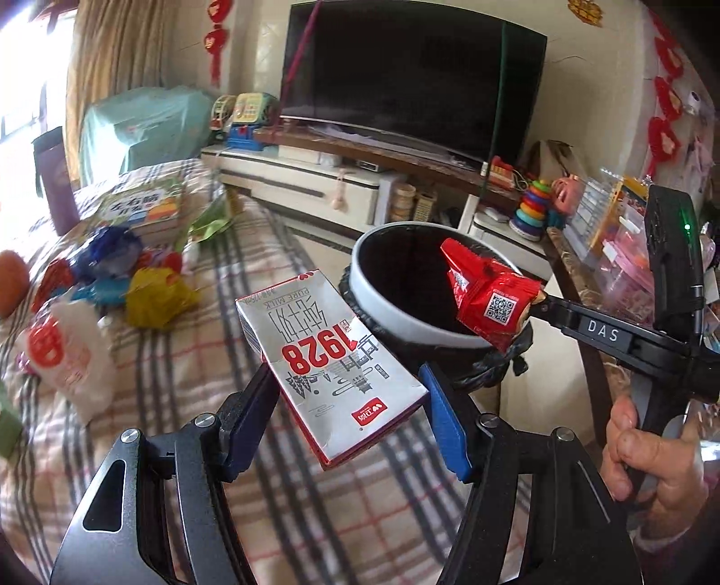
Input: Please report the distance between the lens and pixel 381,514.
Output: 12.5 centimeters.
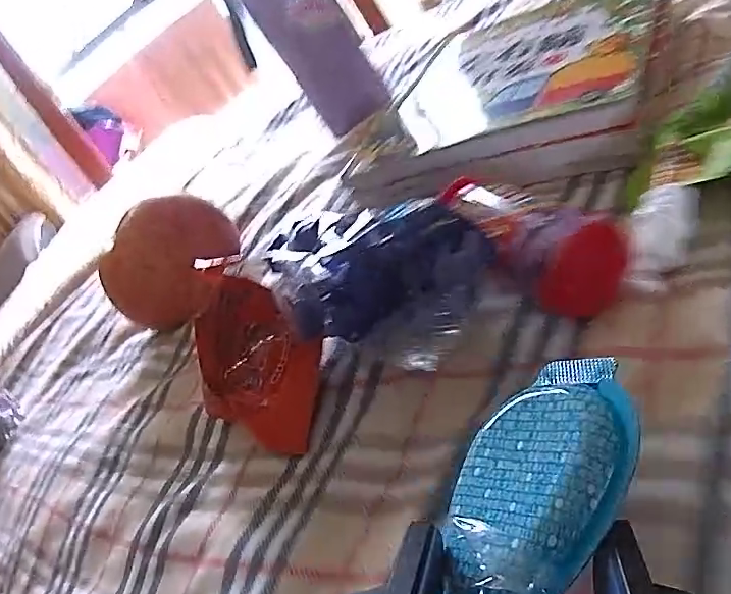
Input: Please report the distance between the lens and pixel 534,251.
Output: 19.4 centimeters.
